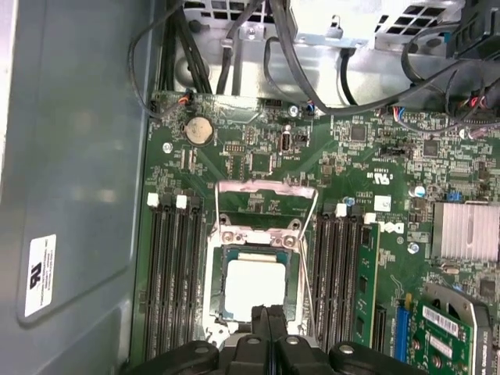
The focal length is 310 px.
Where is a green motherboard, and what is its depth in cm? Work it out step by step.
Pixel: (377, 176)
Opposite edges: (140, 229), (434, 236)
Size in the image = sqrt((434 - 140)**2 + (236 - 229)**2) = 294 px
True size ~ 22.7 cm
Depth = focal length * true size / size in the image = 310 * 22.7 / 294 = 23.9 cm
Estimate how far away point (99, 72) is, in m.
0.162
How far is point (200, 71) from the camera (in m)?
0.249
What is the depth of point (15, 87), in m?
0.104
